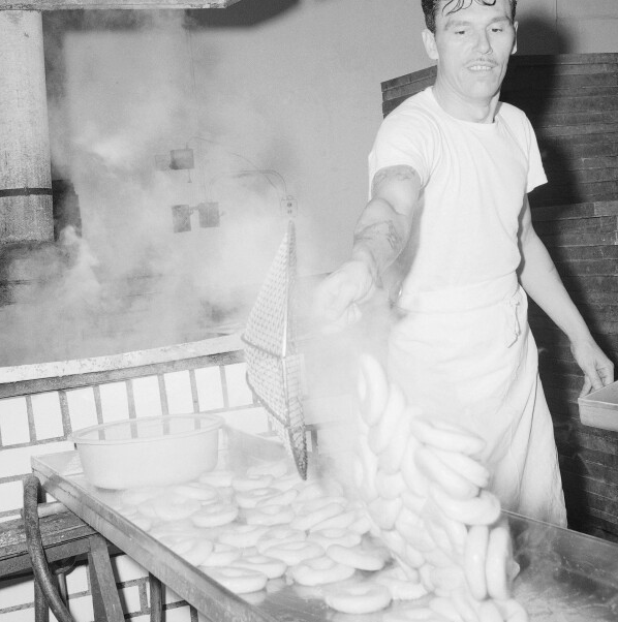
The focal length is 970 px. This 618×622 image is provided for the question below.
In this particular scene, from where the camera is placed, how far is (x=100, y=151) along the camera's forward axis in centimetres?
682

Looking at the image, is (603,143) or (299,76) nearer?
(603,143)

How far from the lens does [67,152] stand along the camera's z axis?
6.99 metres

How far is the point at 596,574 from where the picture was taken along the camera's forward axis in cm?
134

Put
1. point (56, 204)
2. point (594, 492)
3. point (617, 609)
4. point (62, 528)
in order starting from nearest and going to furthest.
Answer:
point (617, 609) → point (62, 528) → point (594, 492) → point (56, 204)

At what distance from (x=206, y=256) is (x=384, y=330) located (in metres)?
4.57

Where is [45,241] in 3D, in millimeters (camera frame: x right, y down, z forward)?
(-1085, -289, 4029)

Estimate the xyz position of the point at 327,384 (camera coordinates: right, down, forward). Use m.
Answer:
(0.05, 0.22, 2.85)

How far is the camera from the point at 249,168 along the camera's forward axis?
23.2ft

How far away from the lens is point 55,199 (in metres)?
6.35

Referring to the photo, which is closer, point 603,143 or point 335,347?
point 335,347

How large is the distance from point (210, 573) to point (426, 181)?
1.07 m

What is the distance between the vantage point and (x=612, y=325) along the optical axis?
4.20 metres

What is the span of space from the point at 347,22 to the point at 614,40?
231 cm

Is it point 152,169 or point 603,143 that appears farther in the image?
point 152,169

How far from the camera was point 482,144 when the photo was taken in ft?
7.42

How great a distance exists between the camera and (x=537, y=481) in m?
2.32

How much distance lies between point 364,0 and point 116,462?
6.03m

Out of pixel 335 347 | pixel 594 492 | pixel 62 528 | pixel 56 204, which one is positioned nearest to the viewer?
pixel 62 528

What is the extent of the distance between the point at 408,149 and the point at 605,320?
2.41m

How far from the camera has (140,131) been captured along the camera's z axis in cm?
683

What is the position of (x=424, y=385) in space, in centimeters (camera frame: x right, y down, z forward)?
(27, 18, 228)

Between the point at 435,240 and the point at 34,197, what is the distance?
2.29 metres
